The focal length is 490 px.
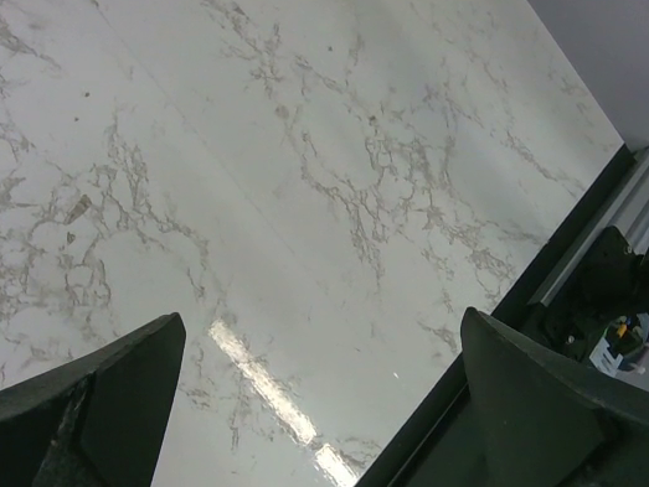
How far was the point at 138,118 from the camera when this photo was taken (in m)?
0.385

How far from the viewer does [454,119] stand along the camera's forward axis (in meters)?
0.542

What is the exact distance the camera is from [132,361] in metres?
0.108

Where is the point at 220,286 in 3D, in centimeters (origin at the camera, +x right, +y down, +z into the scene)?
(-8.1, 3.4, 37.8)

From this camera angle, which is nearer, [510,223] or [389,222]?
[389,222]

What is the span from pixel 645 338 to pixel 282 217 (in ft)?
1.543

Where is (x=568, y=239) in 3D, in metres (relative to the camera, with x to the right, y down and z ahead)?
(0.291, -0.004, 0.577)

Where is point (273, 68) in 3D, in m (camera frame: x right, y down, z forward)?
(-0.047, -0.161, 0.454)

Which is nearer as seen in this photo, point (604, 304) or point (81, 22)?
point (81, 22)

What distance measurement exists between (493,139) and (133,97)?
387 mm

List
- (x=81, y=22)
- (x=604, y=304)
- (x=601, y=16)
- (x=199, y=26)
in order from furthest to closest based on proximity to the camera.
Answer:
(x=601, y=16)
(x=604, y=304)
(x=199, y=26)
(x=81, y=22)

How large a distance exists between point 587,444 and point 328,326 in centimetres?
33.8

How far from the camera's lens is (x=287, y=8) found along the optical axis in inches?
18.89

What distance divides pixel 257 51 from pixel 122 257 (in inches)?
8.96

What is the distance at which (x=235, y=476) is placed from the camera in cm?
34.6

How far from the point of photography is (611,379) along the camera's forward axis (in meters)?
0.092

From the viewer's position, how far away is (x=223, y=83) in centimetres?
42.7

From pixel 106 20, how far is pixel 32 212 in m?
0.172

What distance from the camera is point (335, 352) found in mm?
406

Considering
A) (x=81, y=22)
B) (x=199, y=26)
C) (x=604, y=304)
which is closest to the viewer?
(x=81, y=22)

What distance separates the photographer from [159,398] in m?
0.126

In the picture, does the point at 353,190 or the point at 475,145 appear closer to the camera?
the point at 353,190
